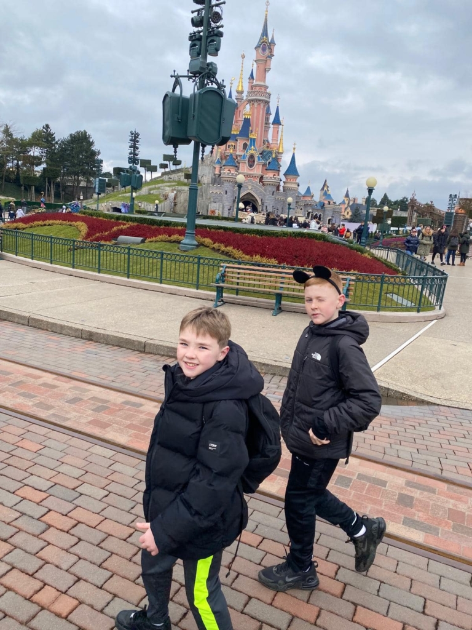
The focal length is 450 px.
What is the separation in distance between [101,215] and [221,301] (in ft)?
49.4

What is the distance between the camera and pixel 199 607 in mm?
1844

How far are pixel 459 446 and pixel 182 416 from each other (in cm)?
363

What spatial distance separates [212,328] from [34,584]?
5.82 feet

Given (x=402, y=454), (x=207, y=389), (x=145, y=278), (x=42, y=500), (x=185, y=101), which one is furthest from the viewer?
(x=185, y=101)

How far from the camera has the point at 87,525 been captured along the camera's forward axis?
286 cm

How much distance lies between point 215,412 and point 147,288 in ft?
31.1

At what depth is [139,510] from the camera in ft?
9.95

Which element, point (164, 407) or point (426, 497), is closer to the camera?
point (164, 407)

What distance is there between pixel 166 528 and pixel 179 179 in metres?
80.9

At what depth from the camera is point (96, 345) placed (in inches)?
265

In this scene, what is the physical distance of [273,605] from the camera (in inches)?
93.3

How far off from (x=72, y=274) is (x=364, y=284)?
7.90 metres

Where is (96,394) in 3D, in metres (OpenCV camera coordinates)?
(-1.51, 0.86, 4.84)

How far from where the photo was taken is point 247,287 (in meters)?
9.10

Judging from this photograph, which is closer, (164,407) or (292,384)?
(164,407)

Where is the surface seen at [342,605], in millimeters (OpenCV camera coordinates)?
(573, 1559, 2400)

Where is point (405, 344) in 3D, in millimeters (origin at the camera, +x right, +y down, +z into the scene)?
(2878, 505, 7570)

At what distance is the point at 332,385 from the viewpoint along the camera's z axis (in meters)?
2.30

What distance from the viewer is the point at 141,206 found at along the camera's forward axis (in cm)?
6150

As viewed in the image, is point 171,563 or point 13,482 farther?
point 13,482

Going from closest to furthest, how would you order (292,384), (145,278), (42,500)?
(292,384) → (42,500) → (145,278)

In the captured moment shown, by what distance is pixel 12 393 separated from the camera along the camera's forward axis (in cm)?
470
